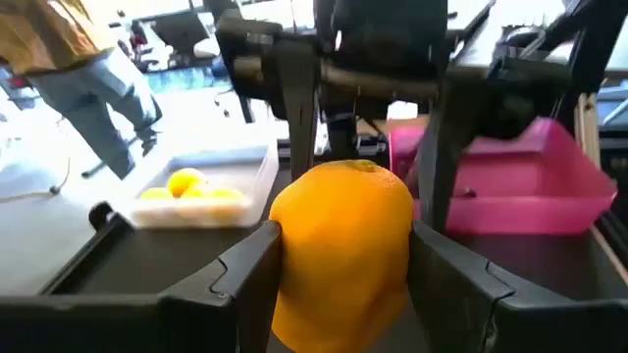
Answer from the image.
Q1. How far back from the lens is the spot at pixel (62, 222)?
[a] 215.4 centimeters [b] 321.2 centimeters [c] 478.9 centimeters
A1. a

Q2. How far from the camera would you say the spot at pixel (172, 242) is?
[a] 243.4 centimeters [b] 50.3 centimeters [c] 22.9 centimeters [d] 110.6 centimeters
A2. b

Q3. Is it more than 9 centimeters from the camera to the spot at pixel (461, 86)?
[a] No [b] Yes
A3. b

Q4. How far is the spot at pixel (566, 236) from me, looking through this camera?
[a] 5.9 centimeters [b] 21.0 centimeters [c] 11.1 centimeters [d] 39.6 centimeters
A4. d

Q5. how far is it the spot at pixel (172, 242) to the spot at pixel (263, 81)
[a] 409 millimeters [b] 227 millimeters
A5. a

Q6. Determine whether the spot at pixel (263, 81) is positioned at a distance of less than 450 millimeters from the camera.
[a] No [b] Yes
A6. b

